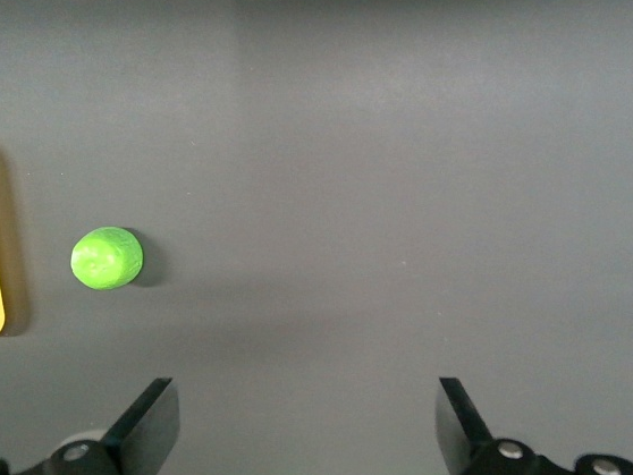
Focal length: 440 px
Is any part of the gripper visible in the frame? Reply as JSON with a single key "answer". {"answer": "yes"}
The spot at column 286, row 134 is how far from the camera? Estimated at 549 millimetres.
which is nearer, the spot at column 601, row 319 or the spot at column 622, row 461 Looks like the spot at column 622, row 461.
For my depth test, please say which of the spot at column 245, row 323 and the spot at pixel column 106, row 257 is the farther object. I'd go with the spot at column 245, row 323.
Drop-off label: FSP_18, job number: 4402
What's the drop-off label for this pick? FSP_18
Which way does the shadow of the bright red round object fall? The round object is bright green, not red, and its shadow falls to its right.
Less than 51 millimetres from the camera: is that where the spot at column 478, row 456 is? True or false? false
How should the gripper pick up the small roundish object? Centre the jaws, close gently
